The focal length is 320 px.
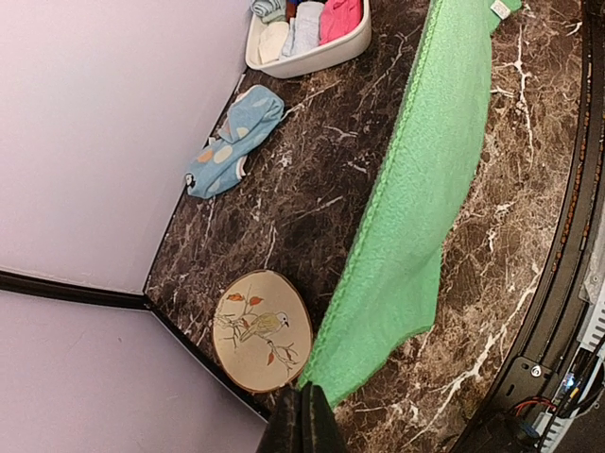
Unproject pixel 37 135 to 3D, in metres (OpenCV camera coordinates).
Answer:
(-0.470, -0.169, 0.447)

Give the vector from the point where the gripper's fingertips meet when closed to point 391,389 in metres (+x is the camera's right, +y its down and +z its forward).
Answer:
(0.131, 0.168, 0.301)

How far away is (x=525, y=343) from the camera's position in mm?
318

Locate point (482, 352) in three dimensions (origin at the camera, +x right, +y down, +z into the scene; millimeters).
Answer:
(240, 159, 345)

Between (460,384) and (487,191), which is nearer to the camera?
(460,384)

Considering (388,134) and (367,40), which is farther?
(367,40)

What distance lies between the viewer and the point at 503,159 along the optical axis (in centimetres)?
38.7

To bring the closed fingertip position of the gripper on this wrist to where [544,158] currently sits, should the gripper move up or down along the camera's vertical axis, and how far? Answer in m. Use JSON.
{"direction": "up", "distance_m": 0.151}

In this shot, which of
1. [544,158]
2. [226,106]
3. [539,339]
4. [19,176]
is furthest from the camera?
[226,106]

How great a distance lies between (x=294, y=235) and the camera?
0.538m

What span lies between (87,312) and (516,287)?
774mm

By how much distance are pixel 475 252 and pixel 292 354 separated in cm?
30.4

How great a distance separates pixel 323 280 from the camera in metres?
0.491

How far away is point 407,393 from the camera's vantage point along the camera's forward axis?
1.249ft

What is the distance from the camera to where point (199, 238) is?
658mm

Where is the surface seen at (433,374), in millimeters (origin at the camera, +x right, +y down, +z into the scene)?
(183, 193, 371)

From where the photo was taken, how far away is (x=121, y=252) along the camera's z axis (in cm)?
67.7

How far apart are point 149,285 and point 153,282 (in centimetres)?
1.5

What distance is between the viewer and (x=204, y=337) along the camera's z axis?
0.587m

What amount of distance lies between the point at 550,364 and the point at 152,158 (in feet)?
2.625

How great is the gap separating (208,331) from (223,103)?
52.8 centimetres

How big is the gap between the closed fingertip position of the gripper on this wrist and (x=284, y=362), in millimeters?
412

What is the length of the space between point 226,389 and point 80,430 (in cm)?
31.2

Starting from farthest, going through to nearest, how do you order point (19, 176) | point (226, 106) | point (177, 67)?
point (226, 106), point (177, 67), point (19, 176)

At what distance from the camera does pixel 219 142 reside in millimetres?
664

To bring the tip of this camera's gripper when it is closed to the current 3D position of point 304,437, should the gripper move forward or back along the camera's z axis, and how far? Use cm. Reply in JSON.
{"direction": "back", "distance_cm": 2.9}
